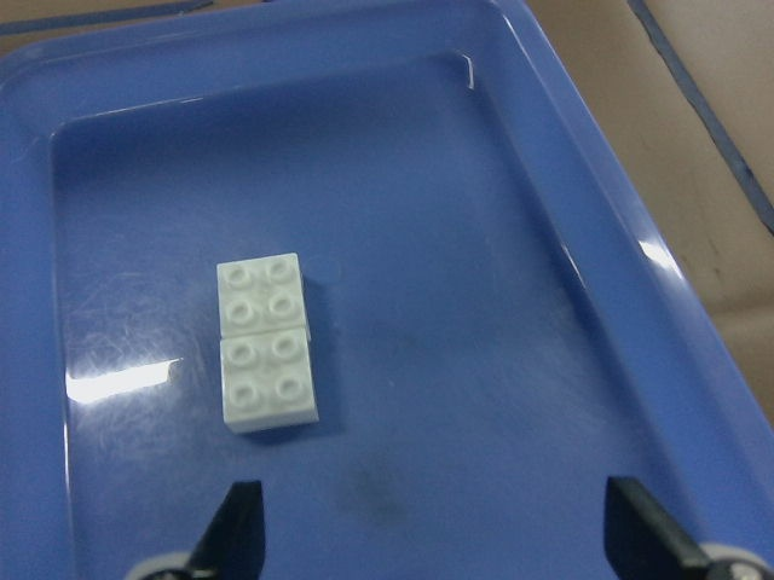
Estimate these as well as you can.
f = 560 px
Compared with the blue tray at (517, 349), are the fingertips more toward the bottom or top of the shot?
bottom

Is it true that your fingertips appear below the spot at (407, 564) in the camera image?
no

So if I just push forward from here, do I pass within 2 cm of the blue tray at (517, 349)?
no

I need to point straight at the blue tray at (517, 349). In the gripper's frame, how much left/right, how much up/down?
right 4.1 cm, then up 2.7 cm

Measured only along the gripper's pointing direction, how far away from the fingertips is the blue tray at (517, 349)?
7.5 cm

